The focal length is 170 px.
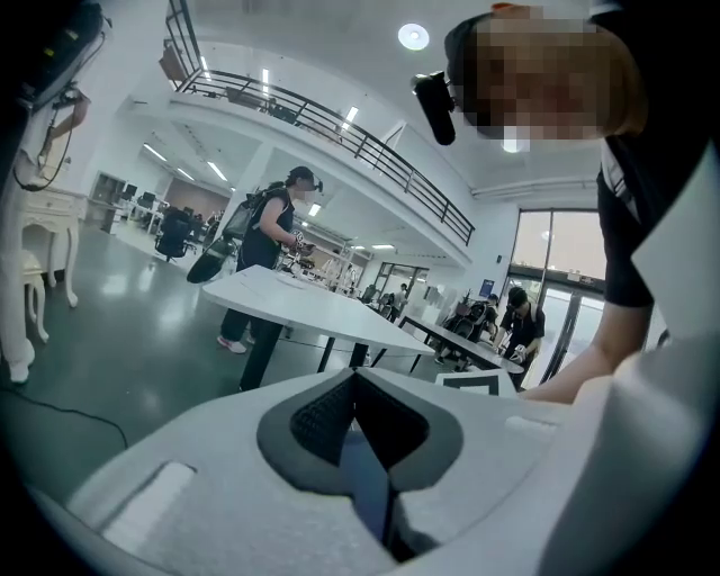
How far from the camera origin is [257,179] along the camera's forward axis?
2178 mm

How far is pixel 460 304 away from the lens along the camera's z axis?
3.670 meters

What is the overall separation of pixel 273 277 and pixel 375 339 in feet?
1.825

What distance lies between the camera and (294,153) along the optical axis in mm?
2303

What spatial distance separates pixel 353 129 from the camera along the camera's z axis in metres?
2.881

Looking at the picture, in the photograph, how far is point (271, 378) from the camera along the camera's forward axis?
1.071m

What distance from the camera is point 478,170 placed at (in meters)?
4.039

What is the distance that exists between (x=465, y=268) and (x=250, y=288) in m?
5.269

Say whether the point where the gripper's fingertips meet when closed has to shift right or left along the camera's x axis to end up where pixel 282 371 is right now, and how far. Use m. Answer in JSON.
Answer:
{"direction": "left", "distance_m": 0.594}

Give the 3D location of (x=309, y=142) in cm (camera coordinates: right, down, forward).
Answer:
(-77.7, -238.9, 228.1)

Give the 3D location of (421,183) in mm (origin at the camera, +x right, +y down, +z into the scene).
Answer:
(1552, -2454, 3594)

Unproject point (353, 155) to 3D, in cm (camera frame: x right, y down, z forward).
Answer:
(-5.9, -260.3, 291.9)

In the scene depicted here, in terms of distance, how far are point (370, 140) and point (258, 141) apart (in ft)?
7.804

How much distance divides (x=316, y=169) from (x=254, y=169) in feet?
3.400

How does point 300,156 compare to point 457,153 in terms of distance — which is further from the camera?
point 457,153

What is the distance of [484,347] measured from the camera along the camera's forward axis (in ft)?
4.624

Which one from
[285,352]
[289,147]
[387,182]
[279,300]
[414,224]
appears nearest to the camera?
[279,300]

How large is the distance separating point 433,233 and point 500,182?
3.510 metres

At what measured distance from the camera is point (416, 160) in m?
3.585

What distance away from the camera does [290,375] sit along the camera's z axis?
1.209 metres

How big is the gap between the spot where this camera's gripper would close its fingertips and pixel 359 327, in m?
0.398

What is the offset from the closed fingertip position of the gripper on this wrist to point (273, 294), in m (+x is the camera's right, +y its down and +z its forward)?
(-0.251, -0.029, 0.360)

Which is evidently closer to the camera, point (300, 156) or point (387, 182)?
point (300, 156)

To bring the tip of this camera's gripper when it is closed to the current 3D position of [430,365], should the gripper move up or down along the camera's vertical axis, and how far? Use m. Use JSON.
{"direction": "down", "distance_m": 1.316}

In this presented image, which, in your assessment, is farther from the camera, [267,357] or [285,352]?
[285,352]

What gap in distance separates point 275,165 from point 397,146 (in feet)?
9.323

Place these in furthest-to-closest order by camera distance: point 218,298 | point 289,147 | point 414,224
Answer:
point 414,224 → point 289,147 → point 218,298
